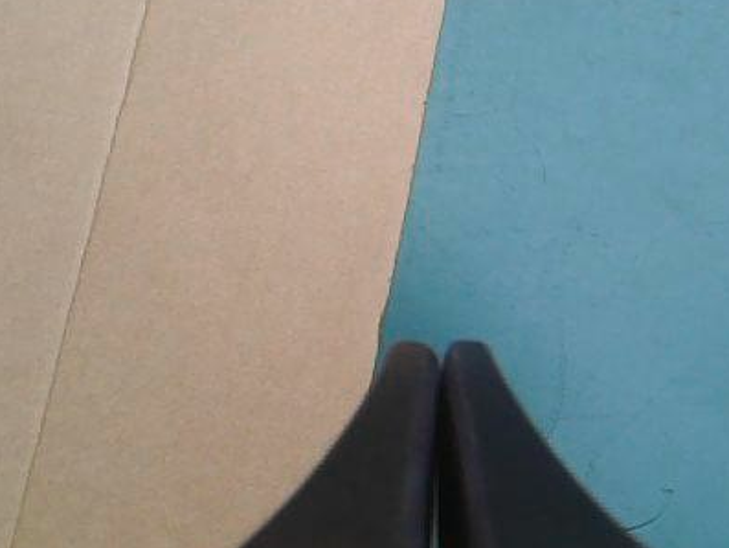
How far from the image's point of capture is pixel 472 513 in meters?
0.082

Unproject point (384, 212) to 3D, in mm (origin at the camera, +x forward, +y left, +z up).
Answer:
(299, -7, 20)

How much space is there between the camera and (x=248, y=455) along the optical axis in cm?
29.6

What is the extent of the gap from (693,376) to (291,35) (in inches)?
6.86

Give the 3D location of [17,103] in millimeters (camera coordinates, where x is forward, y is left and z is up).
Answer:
(301, 112, 56)

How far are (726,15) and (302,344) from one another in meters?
0.183

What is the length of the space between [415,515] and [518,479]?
11mm

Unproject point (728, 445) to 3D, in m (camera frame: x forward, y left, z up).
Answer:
(0.295, -0.117, -0.055)

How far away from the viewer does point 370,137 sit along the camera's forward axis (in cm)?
30.1

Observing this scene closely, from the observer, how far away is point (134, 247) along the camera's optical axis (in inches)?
11.79

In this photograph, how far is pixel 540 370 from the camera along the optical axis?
0.297 m

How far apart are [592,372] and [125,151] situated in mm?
168

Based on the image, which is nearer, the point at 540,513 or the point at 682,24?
the point at 540,513

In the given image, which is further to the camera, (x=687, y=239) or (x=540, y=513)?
(x=687, y=239)

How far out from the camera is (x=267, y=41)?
0.991 feet

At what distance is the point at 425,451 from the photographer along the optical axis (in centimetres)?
9.4

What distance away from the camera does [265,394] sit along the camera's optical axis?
29.7 centimetres

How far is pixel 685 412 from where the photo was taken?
29.6 cm

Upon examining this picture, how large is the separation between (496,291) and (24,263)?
151 millimetres

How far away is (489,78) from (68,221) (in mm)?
145

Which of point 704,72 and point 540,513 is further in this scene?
point 704,72
